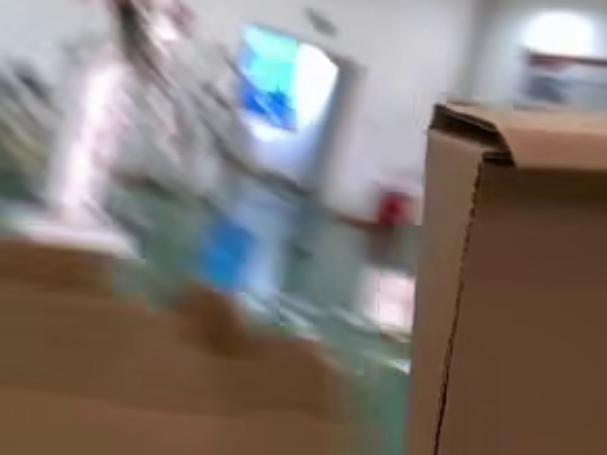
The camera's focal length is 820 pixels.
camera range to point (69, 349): 30.6 centimetres.
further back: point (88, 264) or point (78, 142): Point (78, 142).
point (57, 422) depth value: 30.2 centimetres.
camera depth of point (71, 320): 30.7 centimetres.
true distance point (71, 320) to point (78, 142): 450.7 centimetres.
